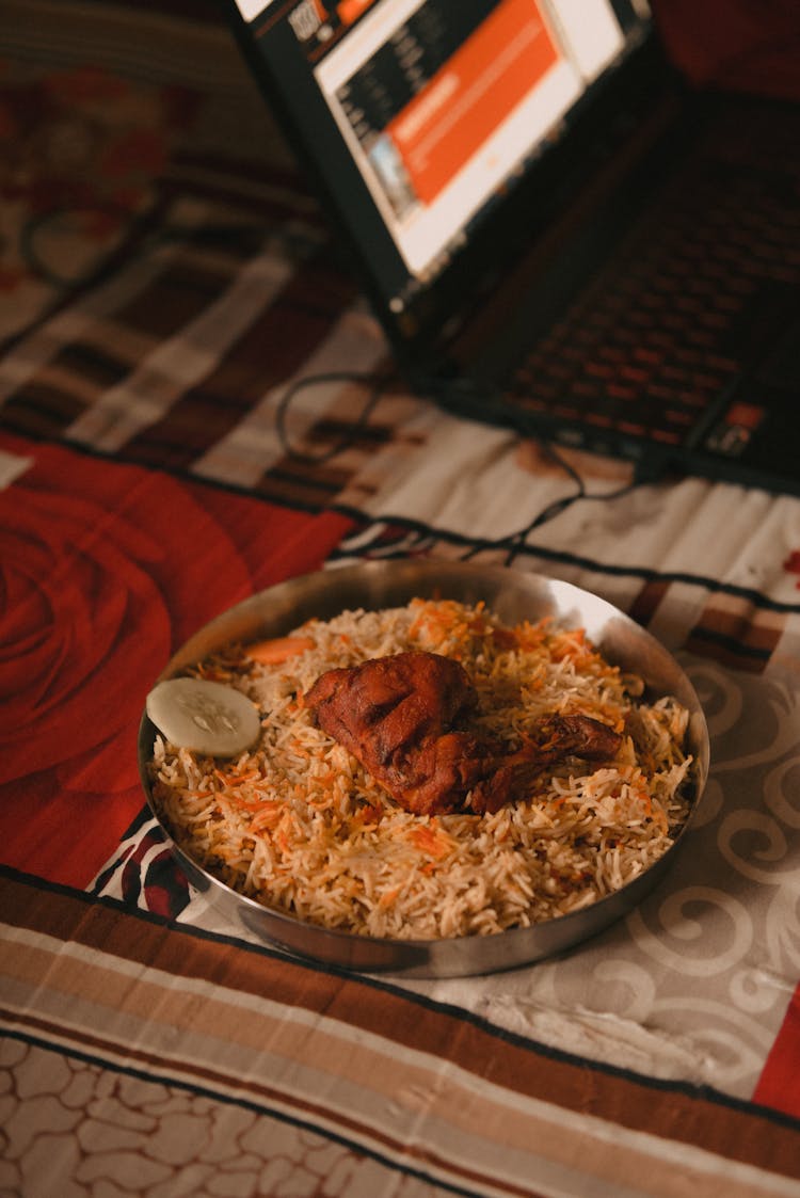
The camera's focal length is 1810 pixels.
The photo places the stainless steel plate at a depth of 85.7 centimetres.
The photo places the cucumber slice at a depth of 78.5 centimetres.
The photo places the fried chicken piece at a depth of 74.3 centimetres.
